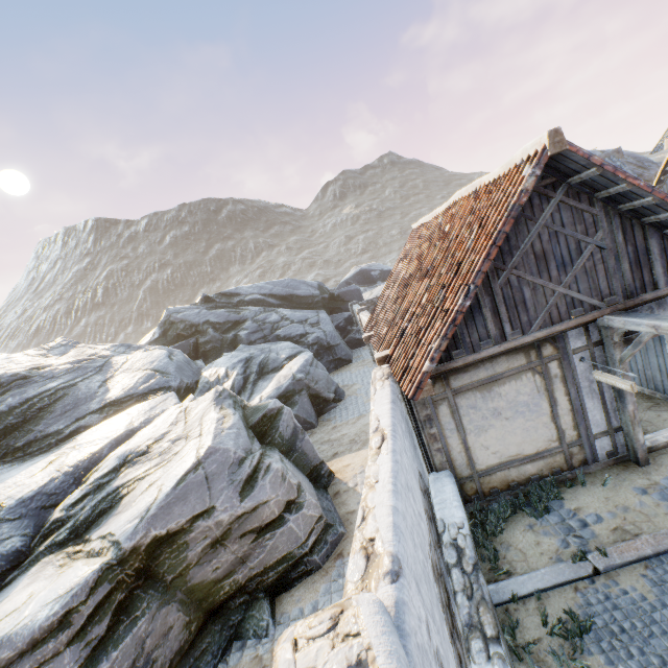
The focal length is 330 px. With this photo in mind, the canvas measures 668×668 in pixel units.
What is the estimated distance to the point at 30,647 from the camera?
14.1 ft

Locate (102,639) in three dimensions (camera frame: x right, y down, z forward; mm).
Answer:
(-3207, 4235, 4633)

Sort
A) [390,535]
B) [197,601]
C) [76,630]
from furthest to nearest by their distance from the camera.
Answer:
[197,601] → [76,630] → [390,535]

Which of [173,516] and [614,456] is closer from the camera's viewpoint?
[173,516]

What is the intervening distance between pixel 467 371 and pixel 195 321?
19.5m

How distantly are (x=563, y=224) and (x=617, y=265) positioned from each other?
1197 mm

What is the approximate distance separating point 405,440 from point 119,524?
5.10 metres

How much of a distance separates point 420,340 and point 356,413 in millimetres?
7610

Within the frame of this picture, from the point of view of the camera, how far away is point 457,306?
16.7ft

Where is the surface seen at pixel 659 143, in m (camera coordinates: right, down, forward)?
(19.23, -11.26, 19.75)

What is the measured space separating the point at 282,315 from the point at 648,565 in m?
20.2

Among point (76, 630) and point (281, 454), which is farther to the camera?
point (281, 454)

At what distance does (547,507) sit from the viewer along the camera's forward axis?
19.8 feet

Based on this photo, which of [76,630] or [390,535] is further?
[76,630]

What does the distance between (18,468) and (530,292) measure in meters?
13.7

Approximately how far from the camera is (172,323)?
22422mm

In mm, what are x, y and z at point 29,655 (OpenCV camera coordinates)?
(-3896, 4124, 4277)

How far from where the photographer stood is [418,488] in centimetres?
479

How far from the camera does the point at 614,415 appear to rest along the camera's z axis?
635cm

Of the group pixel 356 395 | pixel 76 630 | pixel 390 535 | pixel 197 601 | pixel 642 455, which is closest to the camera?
pixel 390 535

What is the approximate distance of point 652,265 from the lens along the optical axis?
565cm

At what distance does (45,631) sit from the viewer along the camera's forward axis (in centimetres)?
430

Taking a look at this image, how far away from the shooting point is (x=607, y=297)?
5.73 meters
